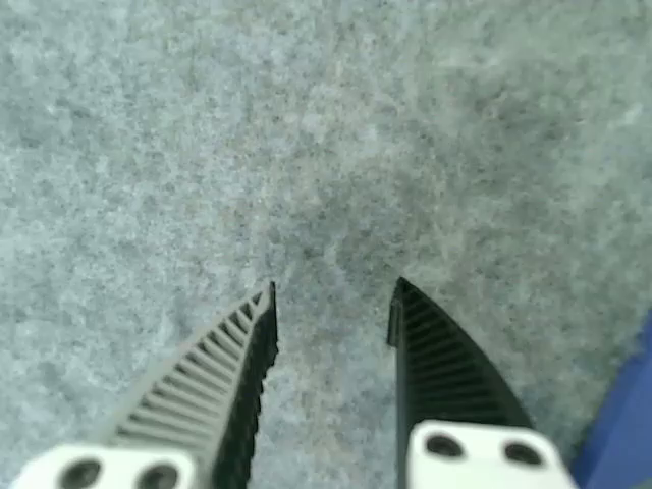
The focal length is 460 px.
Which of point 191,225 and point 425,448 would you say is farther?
point 191,225

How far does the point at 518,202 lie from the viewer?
12.6 centimetres

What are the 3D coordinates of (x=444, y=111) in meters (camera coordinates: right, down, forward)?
(0.032, -0.036, 0.121)

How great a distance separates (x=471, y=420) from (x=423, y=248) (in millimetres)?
57

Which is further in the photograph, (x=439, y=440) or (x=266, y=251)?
(x=266, y=251)

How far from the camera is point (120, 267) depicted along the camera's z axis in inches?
5.25

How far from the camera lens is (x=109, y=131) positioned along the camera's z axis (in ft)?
0.411

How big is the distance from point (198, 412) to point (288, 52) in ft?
0.290

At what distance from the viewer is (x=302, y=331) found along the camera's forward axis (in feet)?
0.443

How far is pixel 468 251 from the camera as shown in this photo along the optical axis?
12.9 centimetres

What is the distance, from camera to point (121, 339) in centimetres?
13.7

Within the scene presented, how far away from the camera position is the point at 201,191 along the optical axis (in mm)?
128

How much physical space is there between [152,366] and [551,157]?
12.8 centimetres

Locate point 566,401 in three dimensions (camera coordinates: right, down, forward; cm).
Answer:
(7.3, 4.6, 13.8)

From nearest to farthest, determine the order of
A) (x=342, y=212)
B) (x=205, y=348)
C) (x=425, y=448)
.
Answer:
1. (x=425, y=448)
2. (x=205, y=348)
3. (x=342, y=212)

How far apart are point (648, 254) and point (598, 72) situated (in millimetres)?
52

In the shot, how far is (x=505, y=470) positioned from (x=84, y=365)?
12.1 cm

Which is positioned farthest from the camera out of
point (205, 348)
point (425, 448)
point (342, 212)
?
point (342, 212)

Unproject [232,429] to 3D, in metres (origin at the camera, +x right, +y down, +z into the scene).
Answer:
(-0.017, 0.033, 0.084)

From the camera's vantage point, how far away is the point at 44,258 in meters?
0.134

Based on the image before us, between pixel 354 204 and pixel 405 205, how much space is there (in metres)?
0.014

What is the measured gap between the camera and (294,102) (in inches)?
4.79

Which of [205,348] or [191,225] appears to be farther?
[191,225]
